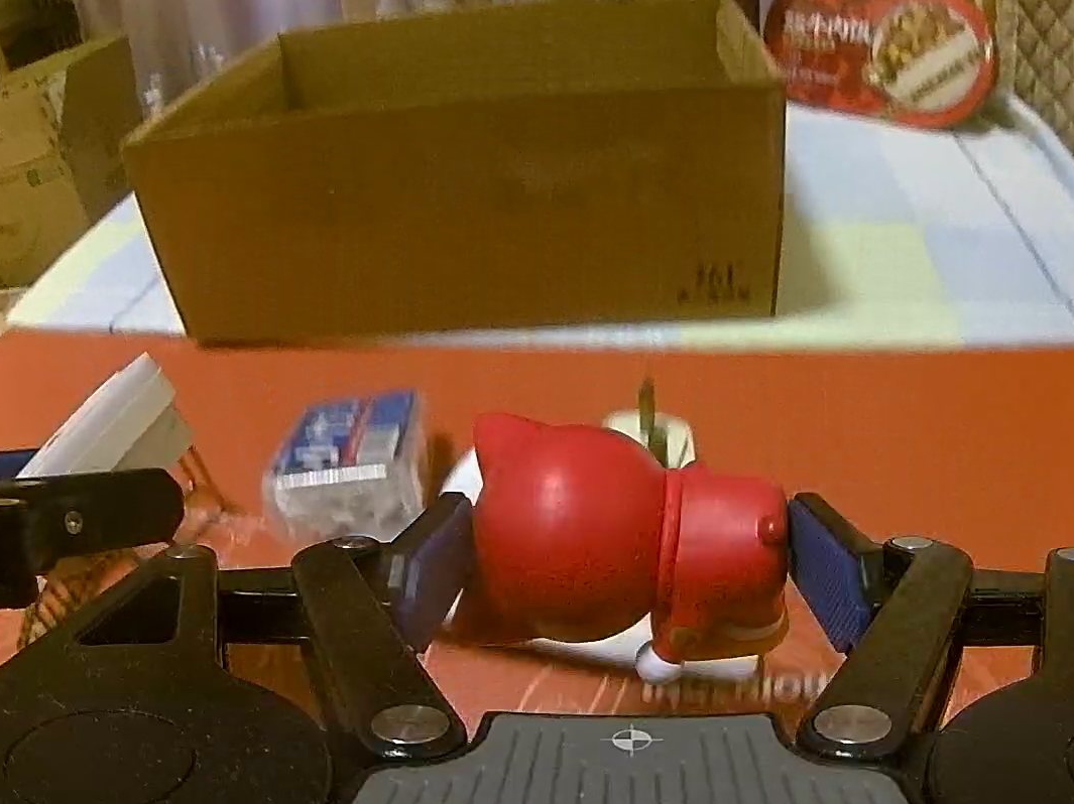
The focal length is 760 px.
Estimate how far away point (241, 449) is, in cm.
32.2
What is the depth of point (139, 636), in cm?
6.8
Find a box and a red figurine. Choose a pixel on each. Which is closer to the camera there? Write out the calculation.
Box: pixel (557, 158), depth ~ 32.8 cm
Red figurine: pixel (590, 536), depth ~ 12.1 cm
Comparison: 12.1 < 32.8
Closer to the camera: red figurine
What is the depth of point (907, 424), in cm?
31.9
